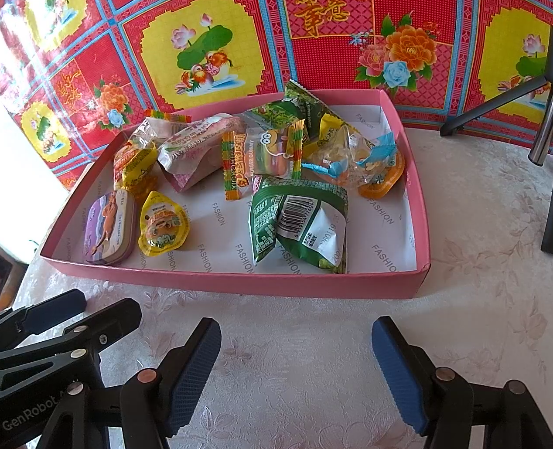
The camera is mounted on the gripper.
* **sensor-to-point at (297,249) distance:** 136 millimeters
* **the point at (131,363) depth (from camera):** 126 millimeters
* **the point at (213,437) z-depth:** 95 millimeters
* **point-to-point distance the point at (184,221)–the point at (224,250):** 33 millimeters
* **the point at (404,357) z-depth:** 73 millimeters
